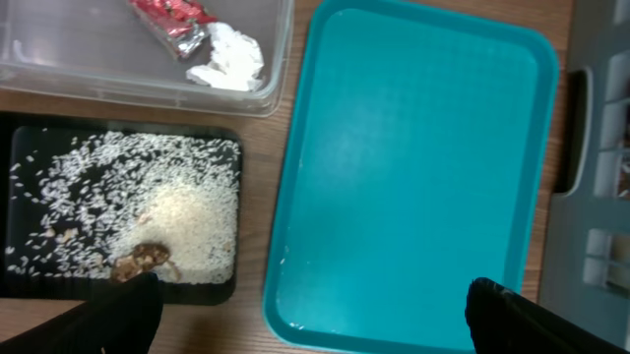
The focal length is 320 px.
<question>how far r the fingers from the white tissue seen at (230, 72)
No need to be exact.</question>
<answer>11 inches.</answer>
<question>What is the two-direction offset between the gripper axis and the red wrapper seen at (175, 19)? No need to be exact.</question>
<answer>Left 6 inches; up 3 inches.</answer>
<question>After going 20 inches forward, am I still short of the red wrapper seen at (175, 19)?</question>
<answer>Nope.</answer>
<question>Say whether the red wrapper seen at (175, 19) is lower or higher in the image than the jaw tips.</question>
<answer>The red wrapper seen at (175, 19) is higher in the image.</answer>
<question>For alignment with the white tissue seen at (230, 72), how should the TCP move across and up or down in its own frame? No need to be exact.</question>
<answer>Left 3 inches; up 1 inch.</answer>
